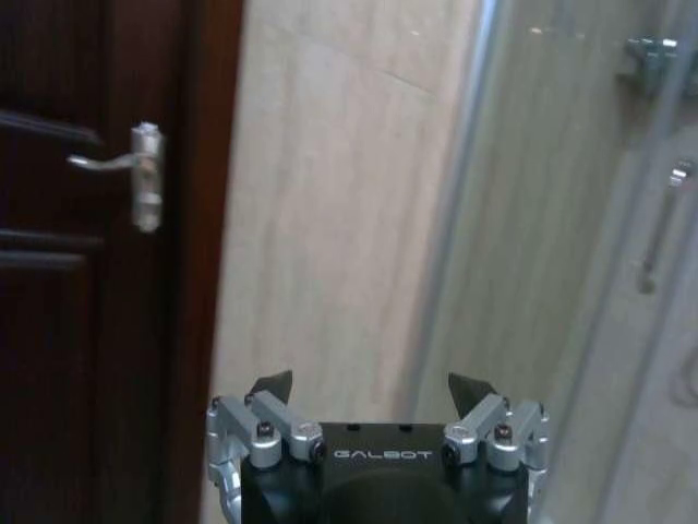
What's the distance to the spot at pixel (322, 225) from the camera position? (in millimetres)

approx. 717 mm

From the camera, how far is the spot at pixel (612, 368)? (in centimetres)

approx. 121.7 cm

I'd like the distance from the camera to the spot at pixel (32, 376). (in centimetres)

approx. 61.2 cm

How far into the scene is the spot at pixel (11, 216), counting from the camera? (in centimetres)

approx. 55.0 cm

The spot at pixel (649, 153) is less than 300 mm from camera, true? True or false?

false

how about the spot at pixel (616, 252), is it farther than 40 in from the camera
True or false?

false

